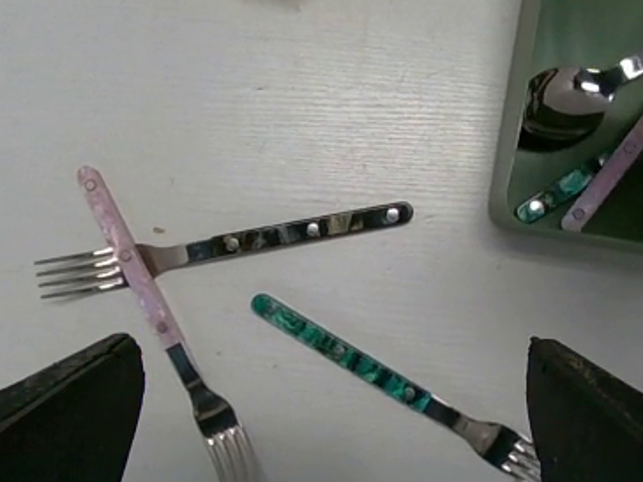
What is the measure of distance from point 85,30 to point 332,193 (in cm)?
17.5

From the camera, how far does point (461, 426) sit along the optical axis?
392 mm

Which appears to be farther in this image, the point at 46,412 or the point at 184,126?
the point at 184,126

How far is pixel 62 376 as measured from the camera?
115 millimetres

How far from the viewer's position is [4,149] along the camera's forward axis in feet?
1.380

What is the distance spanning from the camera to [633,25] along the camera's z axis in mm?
399

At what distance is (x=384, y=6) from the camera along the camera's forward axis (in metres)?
0.409

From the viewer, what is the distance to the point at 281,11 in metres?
0.413

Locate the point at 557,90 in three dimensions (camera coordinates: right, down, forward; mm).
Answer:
(128, -81, 373)

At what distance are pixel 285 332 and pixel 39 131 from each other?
0.188 meters

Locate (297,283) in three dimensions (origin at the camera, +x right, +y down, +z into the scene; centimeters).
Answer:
(-1.3, 2.5, 40.5)

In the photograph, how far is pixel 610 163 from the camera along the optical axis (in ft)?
1.271

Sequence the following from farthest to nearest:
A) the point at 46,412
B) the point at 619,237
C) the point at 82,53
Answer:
the point at 82,53
the point at 619,237
the point at 46,412

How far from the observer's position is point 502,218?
1.226 feet

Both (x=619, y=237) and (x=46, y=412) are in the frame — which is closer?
(x=46, y=412)

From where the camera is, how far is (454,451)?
39.4 centimetres

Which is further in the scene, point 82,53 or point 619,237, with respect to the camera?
point 82,53

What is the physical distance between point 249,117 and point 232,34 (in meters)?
0.050

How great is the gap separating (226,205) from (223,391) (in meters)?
0.108

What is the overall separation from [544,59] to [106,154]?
0.859ft

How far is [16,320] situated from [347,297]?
196mm

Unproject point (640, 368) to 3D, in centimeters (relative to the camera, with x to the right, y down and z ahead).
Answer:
(18.5, 7.4, 38.9)

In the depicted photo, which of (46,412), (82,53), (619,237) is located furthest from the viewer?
(82,53)
